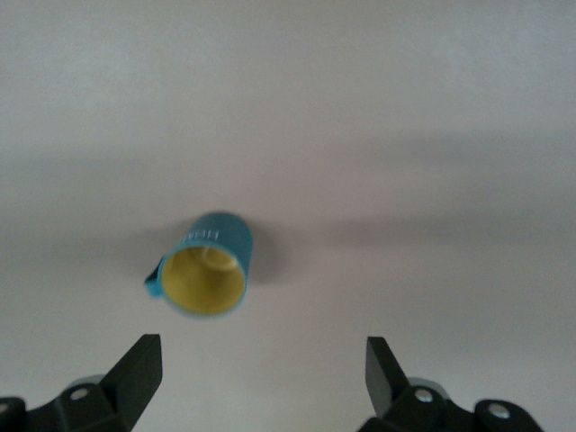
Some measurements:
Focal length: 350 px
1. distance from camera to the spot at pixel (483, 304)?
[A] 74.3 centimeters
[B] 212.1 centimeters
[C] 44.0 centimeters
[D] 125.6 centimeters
[C]
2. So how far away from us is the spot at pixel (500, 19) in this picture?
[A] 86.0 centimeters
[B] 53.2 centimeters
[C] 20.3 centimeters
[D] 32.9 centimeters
[D]
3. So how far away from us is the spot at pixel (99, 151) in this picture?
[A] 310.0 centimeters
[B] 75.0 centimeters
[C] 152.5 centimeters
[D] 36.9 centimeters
[D]
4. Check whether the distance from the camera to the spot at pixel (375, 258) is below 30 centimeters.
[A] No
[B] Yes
[A]
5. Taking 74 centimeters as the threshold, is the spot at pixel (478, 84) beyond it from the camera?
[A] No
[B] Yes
[A]
